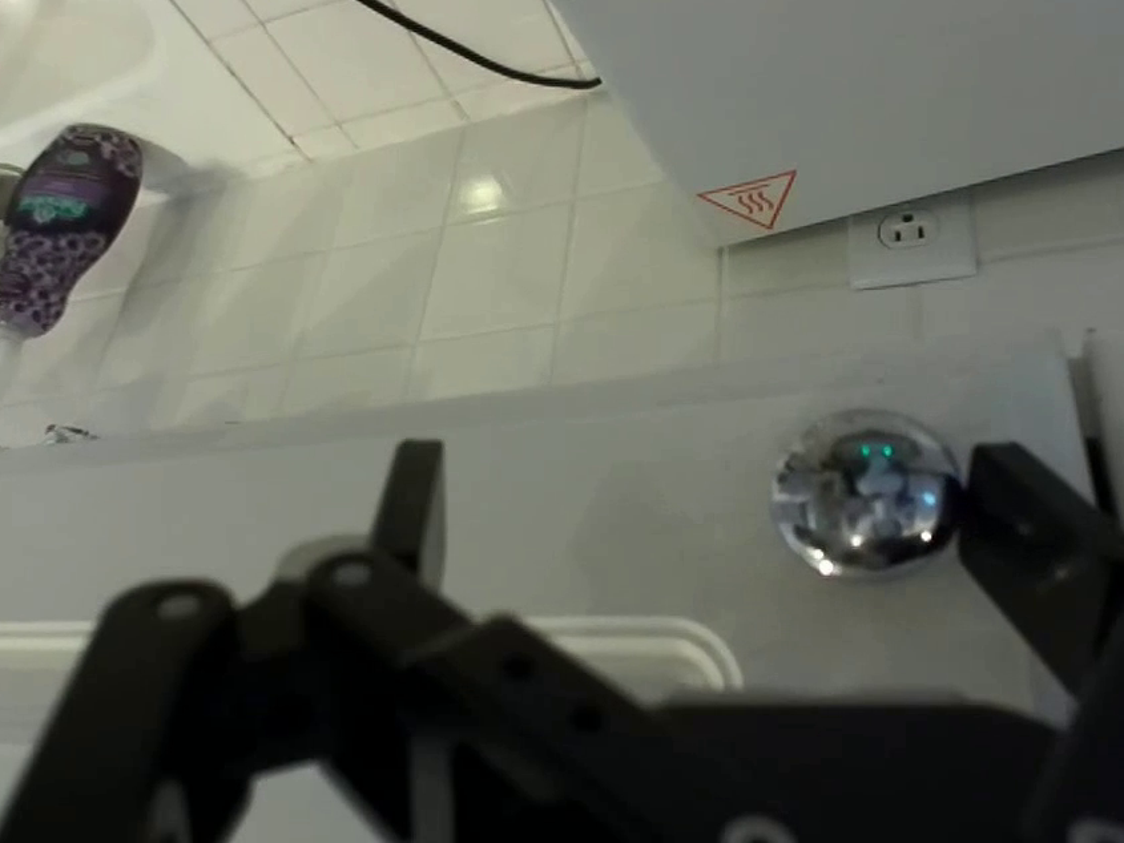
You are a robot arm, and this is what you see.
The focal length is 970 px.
Question: I'd like the distance from the camera to the chrome knob. Tell me briefly.
Answer: 17.0 cm or so.

Question: Give me the width of the chrome knob, please. Tell me briefly.
Answer: Best guess: 3.1 cm.

